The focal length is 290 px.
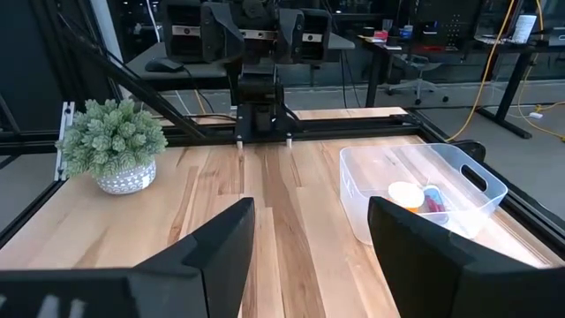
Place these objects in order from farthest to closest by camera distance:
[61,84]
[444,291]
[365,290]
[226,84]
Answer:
[226,84] → [61,84] → [365,290] → [444,291]

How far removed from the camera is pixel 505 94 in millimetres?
2817

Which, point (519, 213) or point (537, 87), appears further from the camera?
point (537, 87)

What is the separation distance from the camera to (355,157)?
0.56 metres

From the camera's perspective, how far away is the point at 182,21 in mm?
291

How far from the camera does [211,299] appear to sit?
62mm

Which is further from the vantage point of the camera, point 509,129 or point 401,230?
point 509,129

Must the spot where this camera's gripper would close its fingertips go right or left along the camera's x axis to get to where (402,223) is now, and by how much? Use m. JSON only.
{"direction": "right", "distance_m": 0.021}

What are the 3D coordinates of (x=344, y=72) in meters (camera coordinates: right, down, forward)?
(0.652, -1.028, 3.410)

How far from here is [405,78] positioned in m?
3.58

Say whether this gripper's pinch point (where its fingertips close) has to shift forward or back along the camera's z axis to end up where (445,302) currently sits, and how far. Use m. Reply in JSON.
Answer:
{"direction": "back", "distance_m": 0.047}

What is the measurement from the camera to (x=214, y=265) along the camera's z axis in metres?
0.06

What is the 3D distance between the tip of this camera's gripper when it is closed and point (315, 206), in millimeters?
341

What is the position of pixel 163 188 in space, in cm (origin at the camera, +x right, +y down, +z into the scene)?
(-21.3, 5.0, 47.8)

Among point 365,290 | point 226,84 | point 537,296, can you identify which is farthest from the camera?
point 226,84

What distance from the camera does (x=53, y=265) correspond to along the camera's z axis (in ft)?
1.12

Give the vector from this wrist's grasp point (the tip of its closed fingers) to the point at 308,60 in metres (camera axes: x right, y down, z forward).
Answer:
(0.011, -0.136, 0.233)

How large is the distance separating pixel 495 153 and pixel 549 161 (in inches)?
14.67

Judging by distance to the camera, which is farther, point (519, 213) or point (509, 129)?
point (509, 129)

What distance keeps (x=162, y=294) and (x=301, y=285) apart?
309 mm

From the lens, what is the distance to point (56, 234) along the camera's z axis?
38.4 centimetres

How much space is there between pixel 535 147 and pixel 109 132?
3.10 meters

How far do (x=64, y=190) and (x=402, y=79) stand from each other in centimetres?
374.1

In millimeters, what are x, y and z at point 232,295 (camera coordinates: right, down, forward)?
(-16, 37, 78)

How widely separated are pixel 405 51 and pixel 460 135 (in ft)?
3.31

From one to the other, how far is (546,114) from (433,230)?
13.210ft

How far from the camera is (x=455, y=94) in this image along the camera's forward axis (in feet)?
11.18
